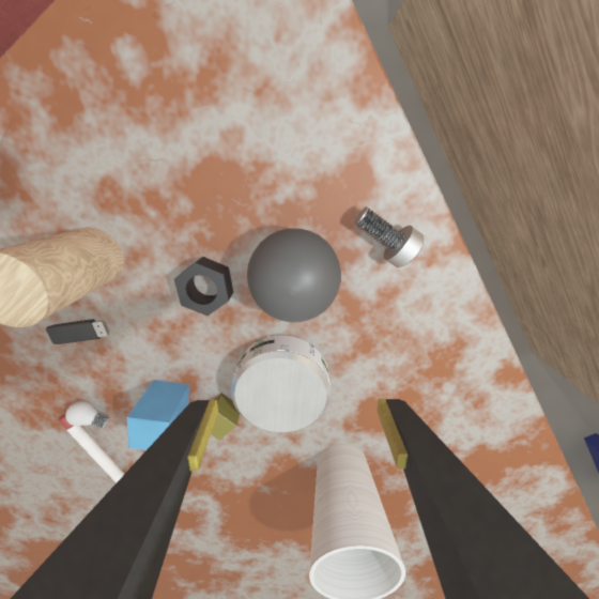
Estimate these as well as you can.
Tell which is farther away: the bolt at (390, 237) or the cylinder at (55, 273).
The bolt.

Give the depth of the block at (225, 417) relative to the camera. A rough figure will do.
28 centimetres.

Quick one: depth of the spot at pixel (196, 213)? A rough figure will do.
24 centimetres.

